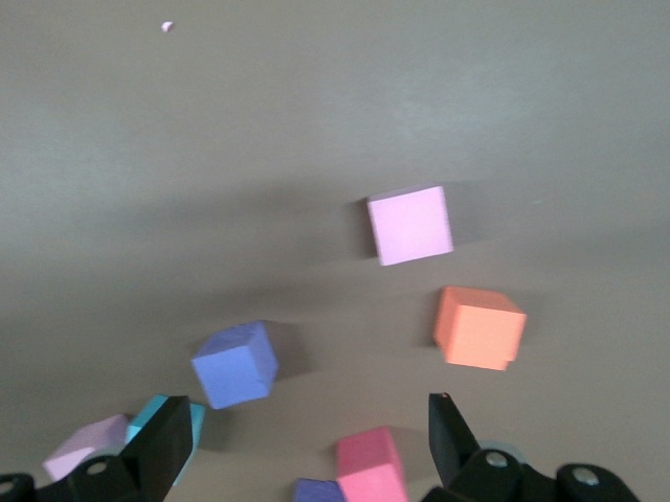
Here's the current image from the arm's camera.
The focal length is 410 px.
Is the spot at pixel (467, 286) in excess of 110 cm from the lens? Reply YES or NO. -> NO
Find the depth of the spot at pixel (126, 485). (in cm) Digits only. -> 9.5
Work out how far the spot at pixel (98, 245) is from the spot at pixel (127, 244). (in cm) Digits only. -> 3.2
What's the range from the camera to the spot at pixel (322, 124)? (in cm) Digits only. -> 39.4
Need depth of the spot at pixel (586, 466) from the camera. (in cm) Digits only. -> 9.8
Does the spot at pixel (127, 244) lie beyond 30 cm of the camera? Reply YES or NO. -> YES
